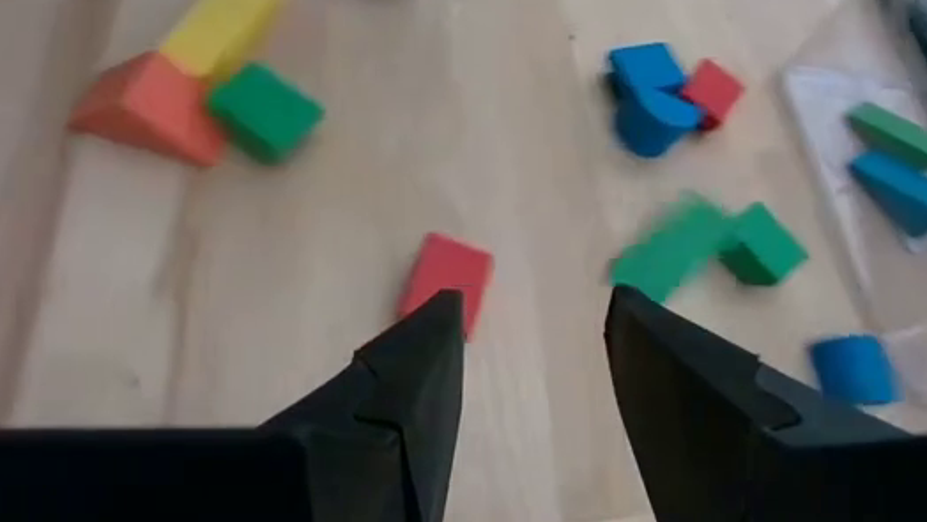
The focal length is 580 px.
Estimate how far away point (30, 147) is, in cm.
22.4
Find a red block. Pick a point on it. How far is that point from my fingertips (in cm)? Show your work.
Where the fingertips would meet: pixel (542, 309), depth ≈ 10.9 cm
Red block: pixel (444, 275), depth ≈ 23.0 cm
Ahead = object depth − fingertip depth = 23.0 − 10.9 = 12.1 cm
Right of the fingertips ≈ -2.7 cm
Down from the fingertips ≈ 0.7 cm
Straight-line distance = √(ahead² + right² + down²) = √(12.1² + (-2.7)² + 0.7²) = 12.4 cm
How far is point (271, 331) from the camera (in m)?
0.22
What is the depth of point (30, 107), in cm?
23.1
